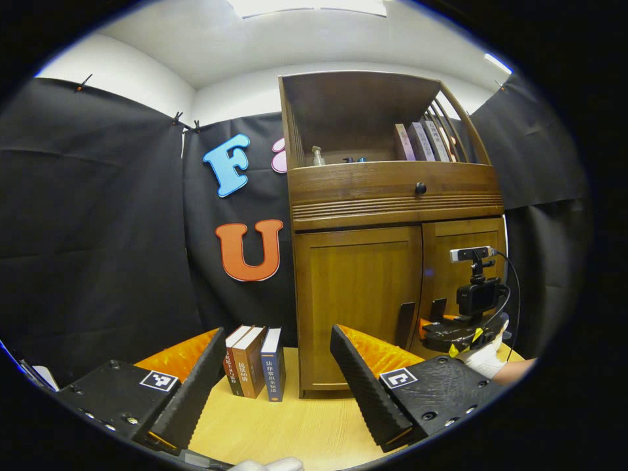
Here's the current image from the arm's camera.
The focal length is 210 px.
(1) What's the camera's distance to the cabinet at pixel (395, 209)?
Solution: 42.8 cm
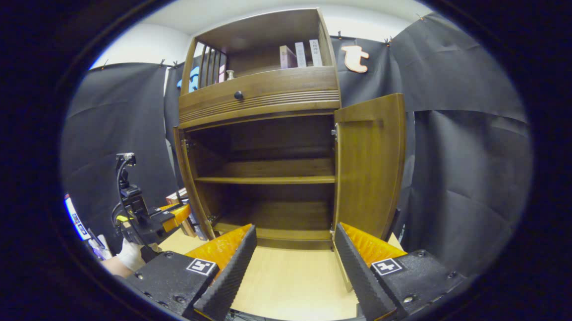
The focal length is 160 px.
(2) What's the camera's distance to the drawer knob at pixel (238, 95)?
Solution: 42.5 cm
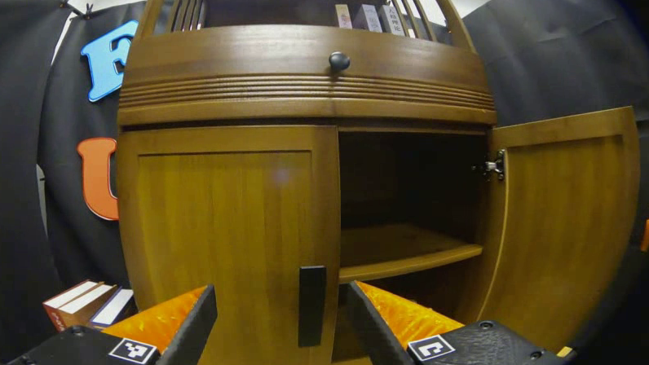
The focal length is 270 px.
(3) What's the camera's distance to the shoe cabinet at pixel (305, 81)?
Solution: 29.8 cm
